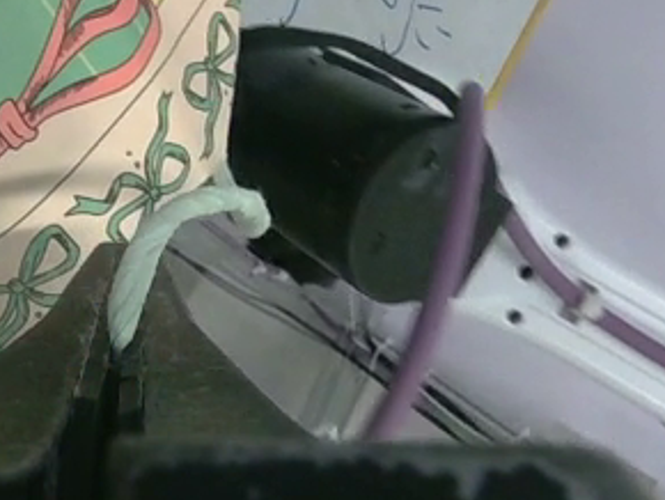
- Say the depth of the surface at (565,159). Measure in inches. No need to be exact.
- Relative to the camera, the surface at (565,159) sits at a depth of 36 inches.
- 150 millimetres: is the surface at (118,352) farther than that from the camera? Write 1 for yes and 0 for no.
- 0
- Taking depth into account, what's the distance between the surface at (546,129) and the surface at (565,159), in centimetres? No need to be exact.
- In the real scene, the surface at (546,129) and the surface at (565,159) are separated by 3 centimetres, point to point.
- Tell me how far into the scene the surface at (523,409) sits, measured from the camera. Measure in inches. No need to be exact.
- The camera sees the surface at (523,409) at a depth of 39 inches.
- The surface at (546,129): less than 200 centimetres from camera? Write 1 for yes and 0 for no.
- 1
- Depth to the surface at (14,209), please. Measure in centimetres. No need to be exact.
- The distance between the lens and the surface at (14,209) is 15 centimetres.
